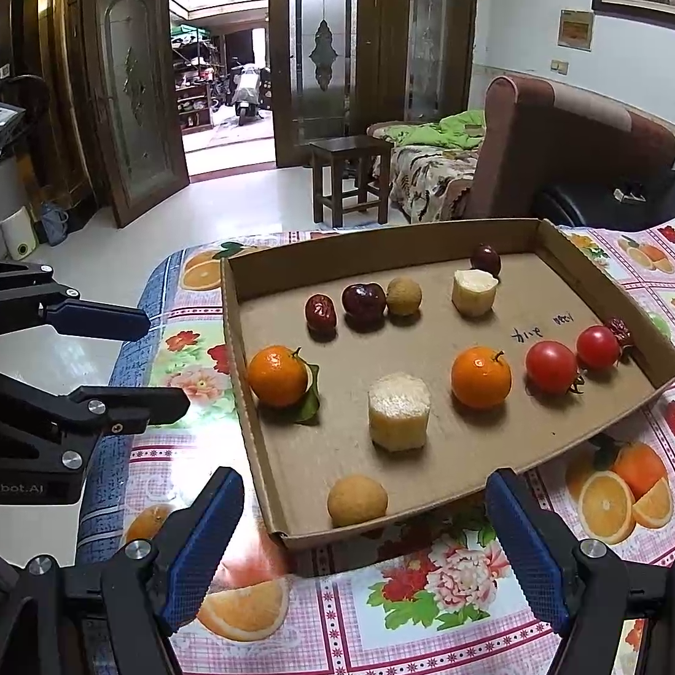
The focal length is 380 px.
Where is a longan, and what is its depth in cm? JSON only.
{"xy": [357, 500], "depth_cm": 16.1}
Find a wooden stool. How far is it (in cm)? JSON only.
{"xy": [352, 144], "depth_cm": 168.6}
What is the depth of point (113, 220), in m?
2.208
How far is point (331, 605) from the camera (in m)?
0.149
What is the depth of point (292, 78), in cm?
219.8
